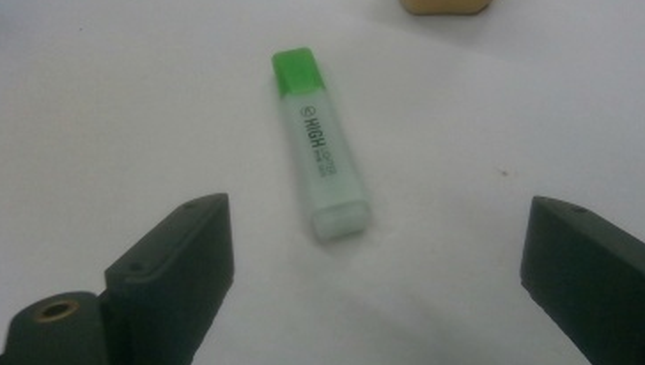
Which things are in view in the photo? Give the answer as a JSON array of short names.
["green-capped highlighter", "dark gripper fingers", "tan object at the top edge", "white surface"]
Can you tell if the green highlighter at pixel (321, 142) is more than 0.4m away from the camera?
No
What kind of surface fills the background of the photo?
It is a plain white, smooth-looking surface.
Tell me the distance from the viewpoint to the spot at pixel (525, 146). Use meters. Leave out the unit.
0.178
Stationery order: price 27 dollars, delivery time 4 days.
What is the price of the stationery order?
The price of the stationery order is 27 dollars.
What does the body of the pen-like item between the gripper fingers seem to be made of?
Translucent plastic
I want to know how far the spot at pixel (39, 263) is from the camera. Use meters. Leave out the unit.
0.166
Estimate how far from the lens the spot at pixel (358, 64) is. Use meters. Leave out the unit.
0.228
